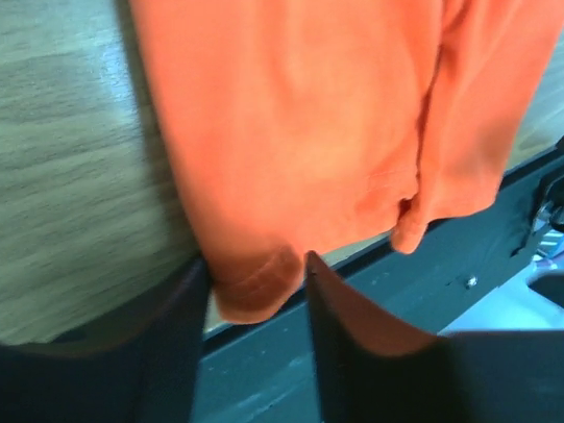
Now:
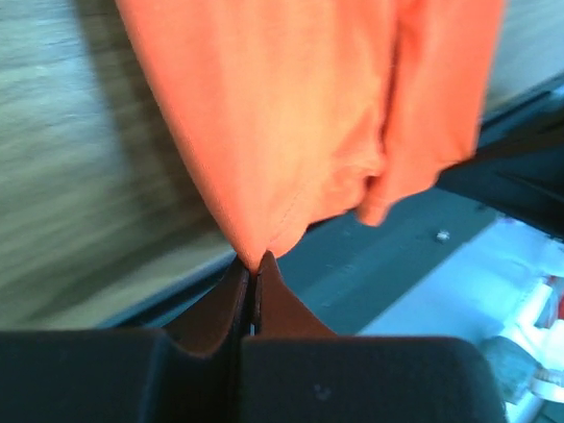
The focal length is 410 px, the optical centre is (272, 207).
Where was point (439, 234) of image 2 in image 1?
[468, 280]
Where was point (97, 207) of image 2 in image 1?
[139, 266]
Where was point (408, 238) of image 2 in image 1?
[435, 284]
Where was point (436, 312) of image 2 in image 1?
hidden
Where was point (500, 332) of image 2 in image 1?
hidden
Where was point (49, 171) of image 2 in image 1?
[98, 235]
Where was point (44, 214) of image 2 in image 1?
[90, 273]
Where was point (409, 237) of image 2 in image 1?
[436, 283]
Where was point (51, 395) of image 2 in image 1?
on the gripper
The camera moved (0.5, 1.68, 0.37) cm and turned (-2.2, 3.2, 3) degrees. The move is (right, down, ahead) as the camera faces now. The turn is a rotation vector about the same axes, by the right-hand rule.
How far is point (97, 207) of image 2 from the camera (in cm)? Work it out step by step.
Same point in image 1: (139, 266)
Lens distortion: small
With the camera's turn undone = (139, 266) rotated by (2.2, -3.2, -3) degrees = (117, 259)
Shift in y = 259 - 207 = 52 px
Pixels from centre = 259 - 207 = 52 px
Depth = (focal length × move down - pixels from centre × move ahead) / shift = (410 × 1.68 - 52 × 0.37) / 52 = (688.8 - 19.24) / 52 = 669.56 / 52 = 12.9 cm
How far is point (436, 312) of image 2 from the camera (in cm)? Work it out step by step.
Same point in image 1: hidden, so can't triangulate
Depth by eye ≈ 44.4 cm
